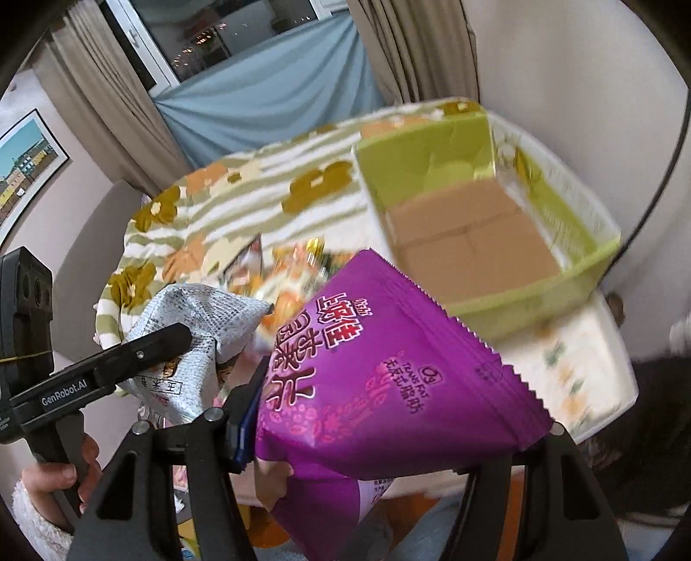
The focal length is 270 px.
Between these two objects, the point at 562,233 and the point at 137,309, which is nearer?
the point at 562,233

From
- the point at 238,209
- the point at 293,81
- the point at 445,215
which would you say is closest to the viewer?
the point at 445,215

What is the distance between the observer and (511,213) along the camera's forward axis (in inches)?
12.98

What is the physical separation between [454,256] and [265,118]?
4.709ft

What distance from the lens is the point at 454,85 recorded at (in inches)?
39.65

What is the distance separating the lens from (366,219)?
435 millimetres

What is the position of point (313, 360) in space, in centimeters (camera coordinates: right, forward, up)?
(-1.0, 8.3, -2.1)

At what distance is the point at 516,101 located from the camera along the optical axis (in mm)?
736

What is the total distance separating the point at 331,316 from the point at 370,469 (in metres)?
0.056

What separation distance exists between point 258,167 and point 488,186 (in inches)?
38.30

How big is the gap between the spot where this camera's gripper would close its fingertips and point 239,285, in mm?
274

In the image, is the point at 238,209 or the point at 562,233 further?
the point at 238,209

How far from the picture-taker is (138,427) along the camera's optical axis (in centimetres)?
6.1

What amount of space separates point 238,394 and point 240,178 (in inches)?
44.74

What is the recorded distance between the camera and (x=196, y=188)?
106.2 centimetres

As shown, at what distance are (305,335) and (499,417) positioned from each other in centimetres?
7.0

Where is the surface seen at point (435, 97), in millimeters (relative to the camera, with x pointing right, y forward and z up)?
(508, 1120, 1105)

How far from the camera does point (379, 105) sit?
1.258 metres

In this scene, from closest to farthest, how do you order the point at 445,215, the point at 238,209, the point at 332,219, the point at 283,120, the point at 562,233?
the point at 562,233
the point at 445,215
the point at 332,219
the point at 238,209
the point at 283,120

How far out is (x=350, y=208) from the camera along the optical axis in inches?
28.15

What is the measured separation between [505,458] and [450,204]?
1.309ft

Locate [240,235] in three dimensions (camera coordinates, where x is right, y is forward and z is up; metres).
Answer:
(-0.356, 0.837, 0.199)

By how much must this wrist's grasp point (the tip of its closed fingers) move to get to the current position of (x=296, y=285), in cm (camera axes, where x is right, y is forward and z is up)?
(-5.5, 15.7, 4.7)

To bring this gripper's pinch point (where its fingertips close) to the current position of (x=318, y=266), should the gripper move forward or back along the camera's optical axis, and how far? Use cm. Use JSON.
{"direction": "forward", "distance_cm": 17.9}

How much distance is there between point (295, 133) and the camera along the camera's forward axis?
1341 millimetres

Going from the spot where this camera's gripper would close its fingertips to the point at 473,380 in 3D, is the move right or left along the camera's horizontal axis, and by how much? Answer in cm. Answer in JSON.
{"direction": "right", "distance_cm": 3.3}

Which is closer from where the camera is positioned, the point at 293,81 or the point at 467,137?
the point at 467,137
